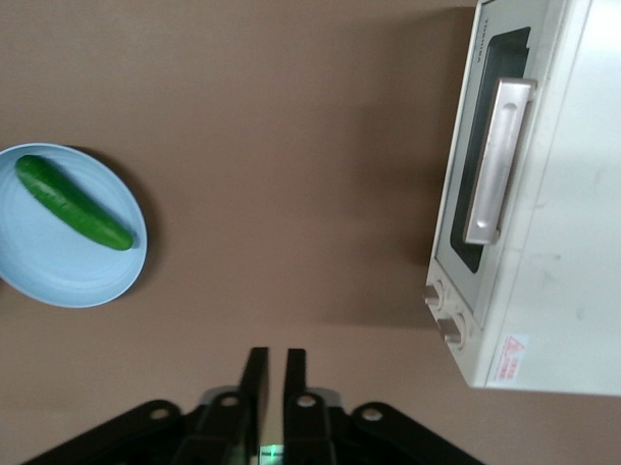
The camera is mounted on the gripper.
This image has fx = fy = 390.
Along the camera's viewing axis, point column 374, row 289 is 56.5 centimetres out.
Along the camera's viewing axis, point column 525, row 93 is 29.0 centimetres out.
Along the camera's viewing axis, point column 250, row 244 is 53.8 centimetres out.
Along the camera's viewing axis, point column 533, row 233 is 31.2 centimetres out.
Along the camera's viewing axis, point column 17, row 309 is 57.1 centimetres out.
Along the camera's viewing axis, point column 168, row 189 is 50.8 centimetres out.
